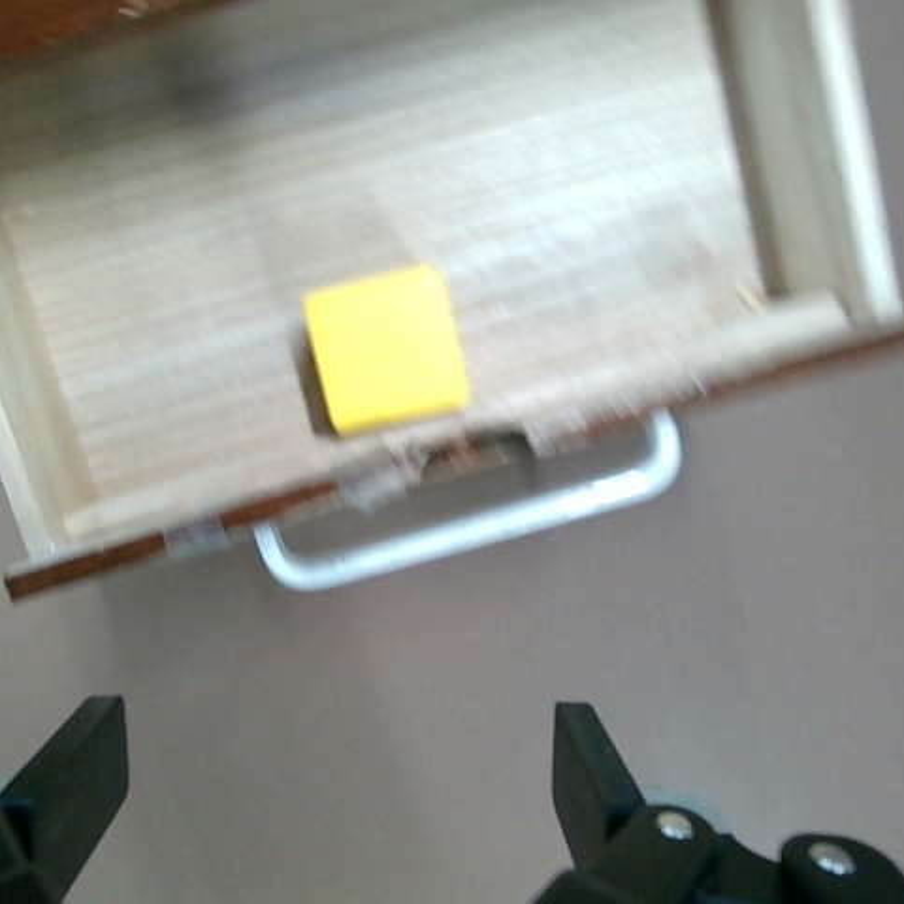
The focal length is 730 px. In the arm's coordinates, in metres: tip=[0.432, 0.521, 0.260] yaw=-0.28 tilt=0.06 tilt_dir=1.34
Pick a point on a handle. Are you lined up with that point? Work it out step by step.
Handle: at (643, 481)
Spot straight below the gripper: (373, 529)
Error right in the picture ≈ 0.110 m
Error up in the picture ≈ 0.041 m
Picture right, in the arm's axes = (cos(yaw), sin(yaw)) = (cos(-0.28), sin(-0.28)) = (0.961, -0.276)
Picture up, in the arm's axes = (-sin(yaw), cos(yaw)) = (0.276, 0.961)
Move = error right · picture right + error up · picture up = 0.110 · (0.961, -0.276) + 0.041 · (0.276, 0.961) = (0.117, 0.009) m
New position = tip + move = (0.432, 0.521) + (0.117, 0.009) = (0.549, 0.530) m
Length of the move = √(0.117² + 0.009²) = 0.117 m
Lined up (within 0.02 m)? 0.117 ≥ 0.02, so no
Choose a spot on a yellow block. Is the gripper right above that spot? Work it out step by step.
Yellow block: at (383, 330)
Spot straight below the gripper: (373, 529)
Error right in the picture ≈ 0.009 m
Error up in the picture ≈ 0.098 m
Picture right, in the arm's axes = (cos(yaw), sin(yaw)) = (cos(-0.28), sin(-0.28)) = (0.961, -0.276)
Picture up, in the arm's axes = (-sin(yaw), cos(yaw)) = (0.276, 0.961)
Move = error right · picture right + error up · picture up = 0.009 · (0.961, -0.276) + 0.098 · (0.276, 0.961) = (0.036, 0.092) m
New position = tip + move = (0.432, 0.521) + (0.036, 0.092) = (0.468, 0.613) m
Length of the move = √(0.036² + 0.092²) = 0.099 m
Lined up (within 0.02 m)? 0.099 ≥ 0.02, so no
